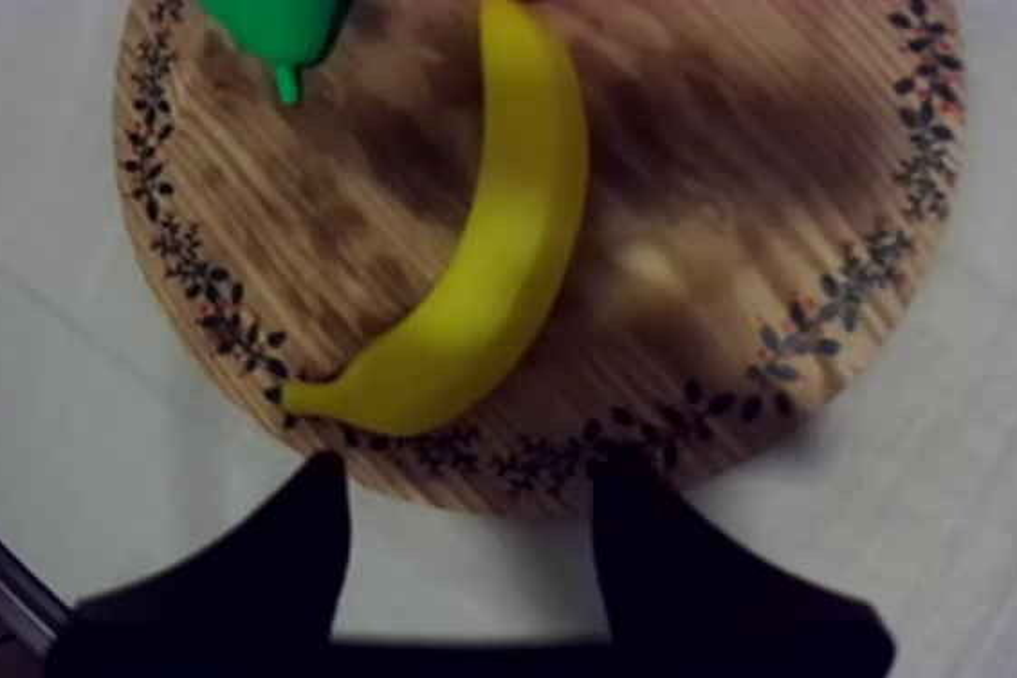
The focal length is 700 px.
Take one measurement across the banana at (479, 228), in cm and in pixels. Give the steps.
Physical size ≈ 12.5 cm
Edge pixels: (375, 432), (568, 55)
Apparent size = √((568 - 375)² + (432 - 55)²) = 424 px
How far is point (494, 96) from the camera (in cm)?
18.5
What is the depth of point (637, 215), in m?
0.21
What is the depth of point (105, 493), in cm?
26.9
